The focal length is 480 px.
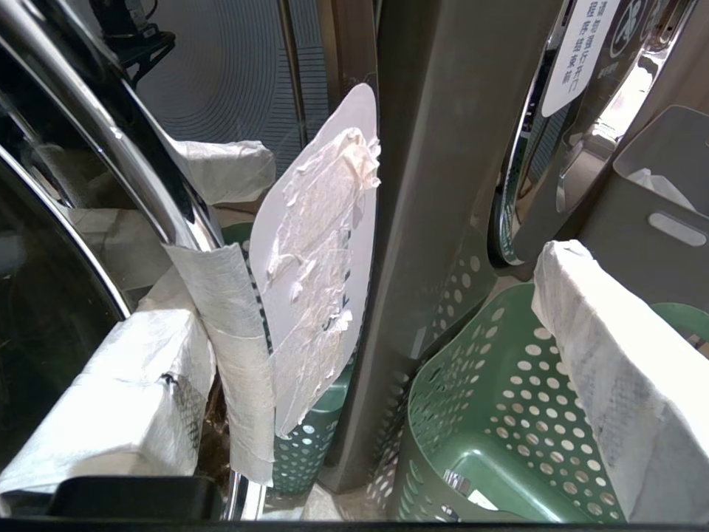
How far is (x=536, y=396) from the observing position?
498mm

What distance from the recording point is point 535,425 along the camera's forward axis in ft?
1.682

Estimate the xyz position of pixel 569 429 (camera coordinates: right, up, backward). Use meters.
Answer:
(0.218, -0.167, -0.489)

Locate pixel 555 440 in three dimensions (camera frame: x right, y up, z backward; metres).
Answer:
(0.210, -0.184, -0.503)

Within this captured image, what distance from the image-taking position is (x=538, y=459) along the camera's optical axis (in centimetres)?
52.8

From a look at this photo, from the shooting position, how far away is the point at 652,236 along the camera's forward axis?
2.497 feet

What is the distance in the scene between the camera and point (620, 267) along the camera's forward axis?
32.10 inches

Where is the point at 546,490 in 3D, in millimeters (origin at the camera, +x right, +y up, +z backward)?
(213, -250, -531)

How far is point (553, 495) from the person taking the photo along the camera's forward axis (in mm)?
527

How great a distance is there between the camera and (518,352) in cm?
49.5

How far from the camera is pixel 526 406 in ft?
1.674

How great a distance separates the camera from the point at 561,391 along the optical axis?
0.481 metres
